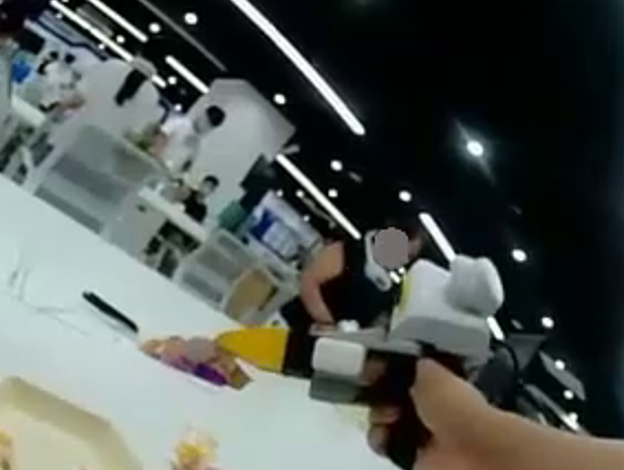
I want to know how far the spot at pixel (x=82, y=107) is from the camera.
About 2.21m.
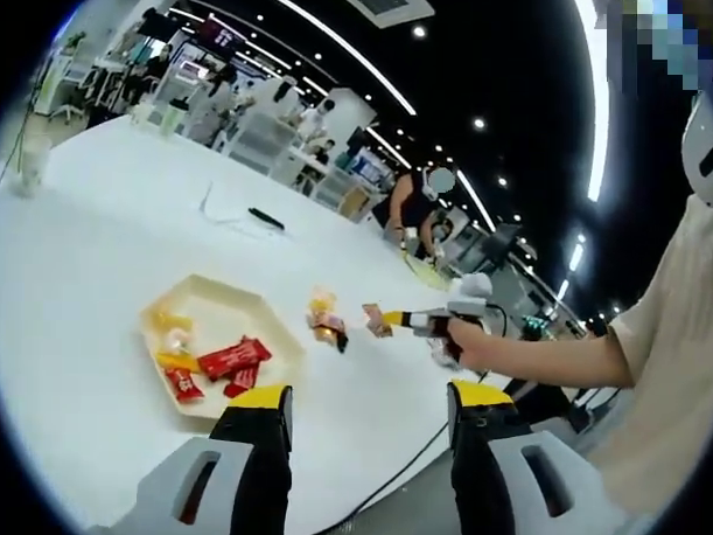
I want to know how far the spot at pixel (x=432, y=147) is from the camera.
About 4.89m.
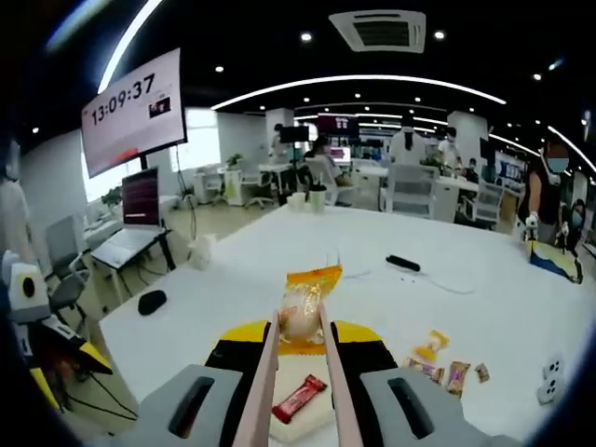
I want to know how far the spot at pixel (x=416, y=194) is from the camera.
About 1.62m.
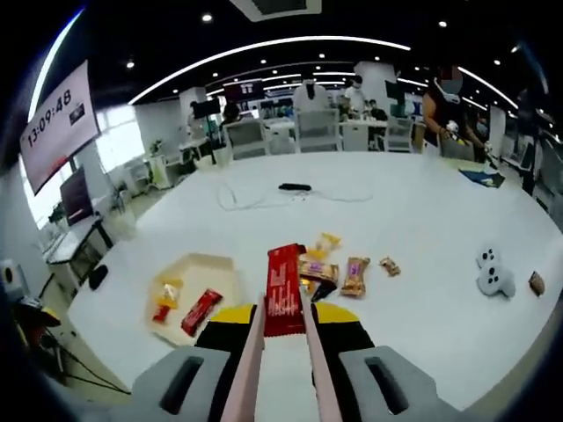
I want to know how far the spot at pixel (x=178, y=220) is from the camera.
About 0.57m.
